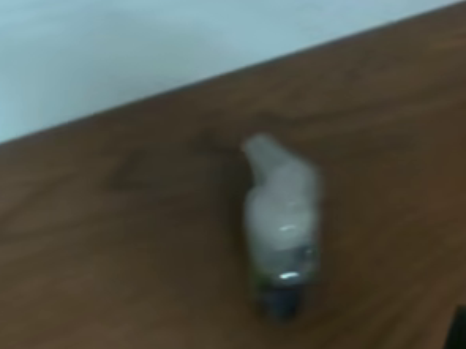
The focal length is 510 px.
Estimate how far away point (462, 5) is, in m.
0.63
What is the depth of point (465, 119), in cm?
53.5
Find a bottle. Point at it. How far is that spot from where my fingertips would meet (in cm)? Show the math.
Where the fingertips would meet: pixel (188, 343), depth ≈ 9.5 cm
Bottle: pixel (283, 198), depth ≈ 32.0 cm
Forward = object depth - fingertip depth = 32.0 - 9.5 = 22.5 cm
Right of the fingertips ≈ 5.9 cm
Down from the fingertips ≈ -0.8 cm
Distance = √(forward² + right² + down²) = √(22.5² + 5.9² + (-0.8)²) = 23.3 cm
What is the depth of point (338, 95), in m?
0.56
